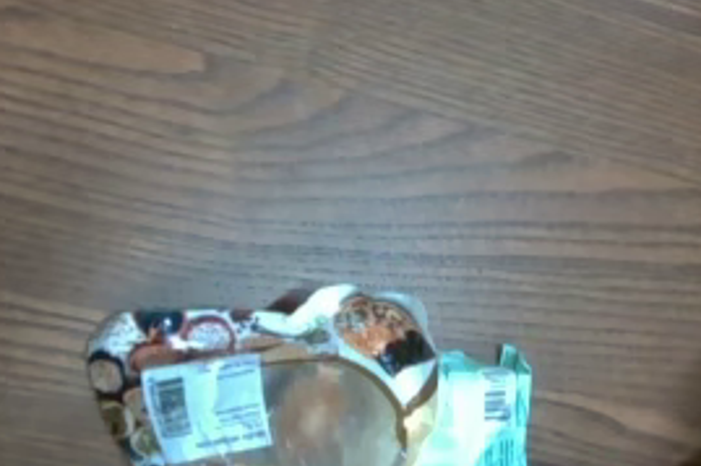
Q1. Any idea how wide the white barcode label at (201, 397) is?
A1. 0.048 m

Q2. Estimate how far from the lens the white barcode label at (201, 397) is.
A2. 0.338 m

